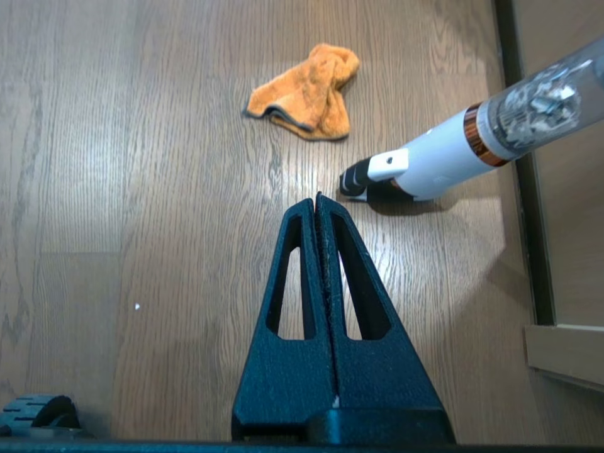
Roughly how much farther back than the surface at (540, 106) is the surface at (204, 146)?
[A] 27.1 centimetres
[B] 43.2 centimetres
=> A
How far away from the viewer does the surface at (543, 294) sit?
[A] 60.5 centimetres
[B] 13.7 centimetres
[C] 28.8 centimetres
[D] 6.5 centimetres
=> A
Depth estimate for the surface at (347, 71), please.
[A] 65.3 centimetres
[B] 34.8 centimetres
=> A
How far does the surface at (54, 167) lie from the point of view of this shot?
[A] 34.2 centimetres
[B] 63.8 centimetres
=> B
